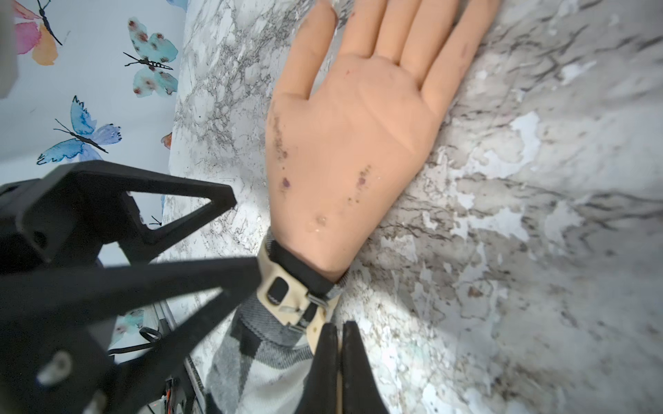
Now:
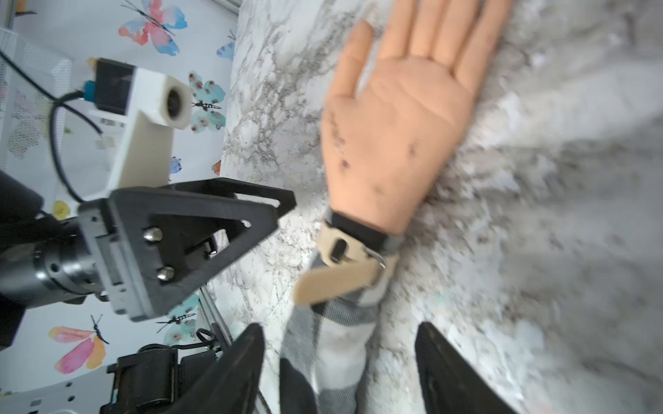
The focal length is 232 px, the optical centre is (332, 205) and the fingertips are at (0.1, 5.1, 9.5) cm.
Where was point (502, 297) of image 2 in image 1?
[494, 367]
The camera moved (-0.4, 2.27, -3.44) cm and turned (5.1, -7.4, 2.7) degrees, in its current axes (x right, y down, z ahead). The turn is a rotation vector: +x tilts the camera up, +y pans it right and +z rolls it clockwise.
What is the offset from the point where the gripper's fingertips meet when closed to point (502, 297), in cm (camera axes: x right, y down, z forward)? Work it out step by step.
Same point in image 1: (494, 367)
Lens distortion: small
Without the rotation = (494, 367) rotated by (-5.1, 7.4, -2.7) degrees = (568, 411)
Disparity in y = 411 - 297 = 114 px
Pixels from centre = 411 - 205 = 206 px
Depth = (focal length * move down - pixels from centre * move ahead) / disparity = (232 * 2.27 - 206 * (-3.44)) / 114 = (526.64 - (-708.64)) / 114 = 1235.28 / 114 = 10.8 cm
Right of the camera ~ 7.9 cm
Down from the camera ~ 4.0 cm
From the fingertips = (right, down, depth) - fingertips = (7.9, 4.0, 10.8) - (0.1, 5.1, 9.5) = (7.8, -1.1, 1.3) cm
Would the fingertips close on that exact spot? no
